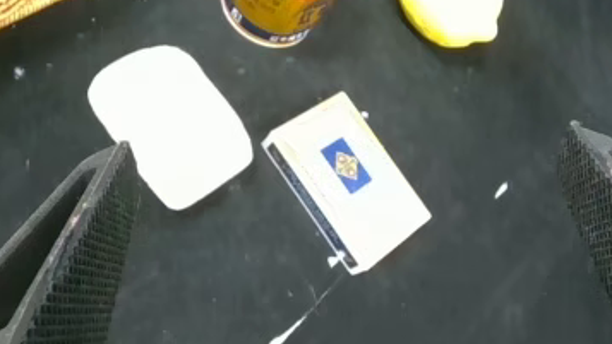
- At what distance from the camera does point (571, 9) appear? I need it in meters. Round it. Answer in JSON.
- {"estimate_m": 0.51}
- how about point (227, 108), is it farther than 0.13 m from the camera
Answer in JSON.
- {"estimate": true}
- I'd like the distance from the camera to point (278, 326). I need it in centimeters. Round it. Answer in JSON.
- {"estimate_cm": 29}
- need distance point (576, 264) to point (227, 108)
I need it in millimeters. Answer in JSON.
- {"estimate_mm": 277}
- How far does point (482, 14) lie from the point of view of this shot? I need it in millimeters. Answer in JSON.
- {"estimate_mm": 390}
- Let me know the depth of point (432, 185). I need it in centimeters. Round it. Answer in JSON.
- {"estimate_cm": 37}
